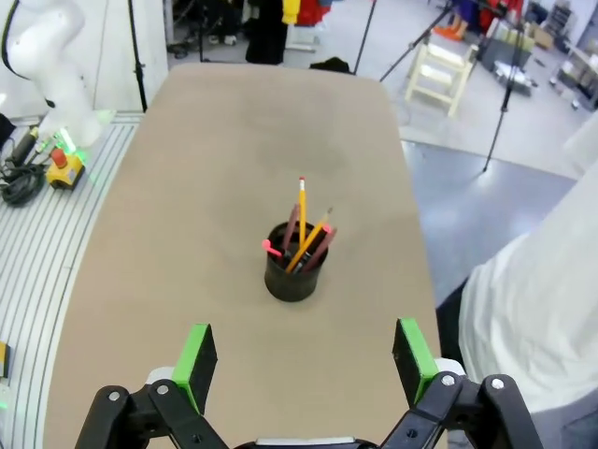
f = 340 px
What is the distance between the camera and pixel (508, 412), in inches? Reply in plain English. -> Approximately 3.4 inches.
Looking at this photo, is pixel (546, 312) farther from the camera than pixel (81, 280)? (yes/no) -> no
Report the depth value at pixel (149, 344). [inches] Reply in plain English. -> Pixel (149, 344) sits about 17.4 inches away.
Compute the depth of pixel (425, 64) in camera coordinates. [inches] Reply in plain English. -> Estimated at 108.0 inches.
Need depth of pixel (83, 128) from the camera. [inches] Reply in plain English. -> I'd say 29.9 inches.
